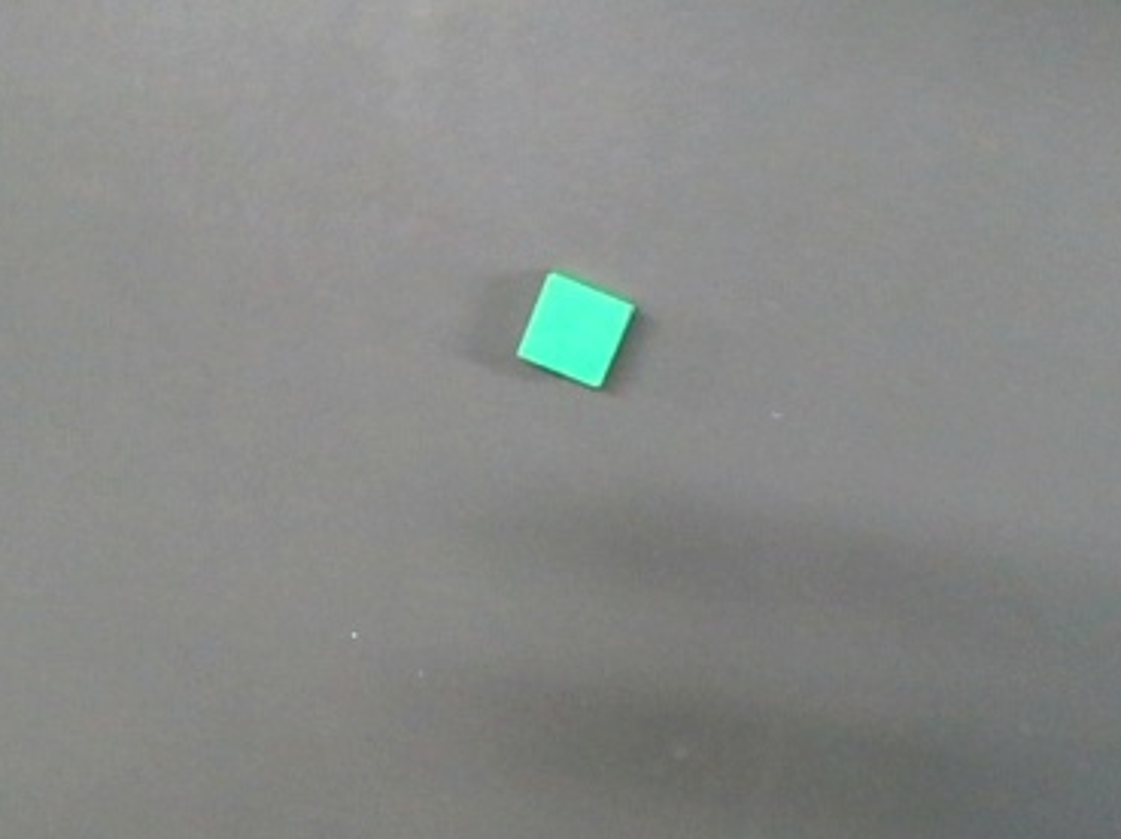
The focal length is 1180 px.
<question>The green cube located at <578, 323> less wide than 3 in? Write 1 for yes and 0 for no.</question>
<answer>1</answer>
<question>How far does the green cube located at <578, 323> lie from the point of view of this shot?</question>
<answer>It's about 47.8 cm away.</answer>
